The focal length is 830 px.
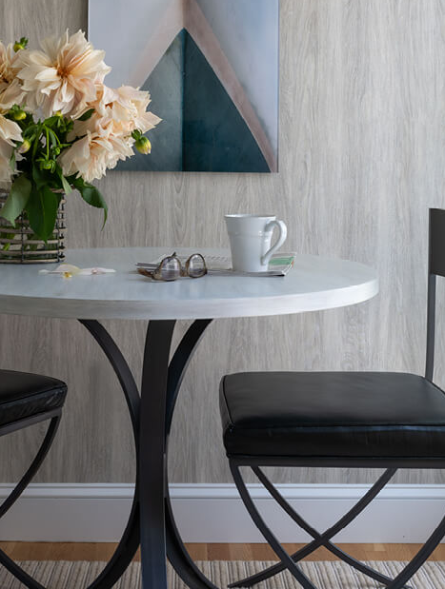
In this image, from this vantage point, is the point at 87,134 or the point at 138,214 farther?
the point at 138,214

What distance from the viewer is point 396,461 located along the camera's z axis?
1.81 m

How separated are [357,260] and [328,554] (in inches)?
36.9

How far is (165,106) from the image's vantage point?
2593 mm

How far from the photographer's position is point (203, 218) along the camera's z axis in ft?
8.72

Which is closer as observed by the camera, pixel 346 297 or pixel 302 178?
pixel 346 297

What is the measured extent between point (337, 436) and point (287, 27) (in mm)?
1408

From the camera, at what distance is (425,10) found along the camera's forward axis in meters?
2.60

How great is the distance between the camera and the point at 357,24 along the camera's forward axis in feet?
8.53

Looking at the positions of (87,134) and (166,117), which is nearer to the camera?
(87,134)

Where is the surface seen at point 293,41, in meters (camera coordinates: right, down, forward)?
(0.23, -0.81, 2.60)

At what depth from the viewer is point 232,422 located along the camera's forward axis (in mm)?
1808

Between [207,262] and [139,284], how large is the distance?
1.22ft

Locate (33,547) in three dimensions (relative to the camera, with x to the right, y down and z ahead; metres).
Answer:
(-0.61, 0.82, 2.69)

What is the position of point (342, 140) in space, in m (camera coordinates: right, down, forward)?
(0.39, -0.50, 2.65)

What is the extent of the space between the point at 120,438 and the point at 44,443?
52cm

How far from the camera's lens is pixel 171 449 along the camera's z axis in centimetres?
274

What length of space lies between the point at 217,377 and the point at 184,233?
19.1 inches

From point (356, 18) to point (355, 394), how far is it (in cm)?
128

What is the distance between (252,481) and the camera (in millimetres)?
2765

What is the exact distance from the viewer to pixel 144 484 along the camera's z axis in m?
1.88
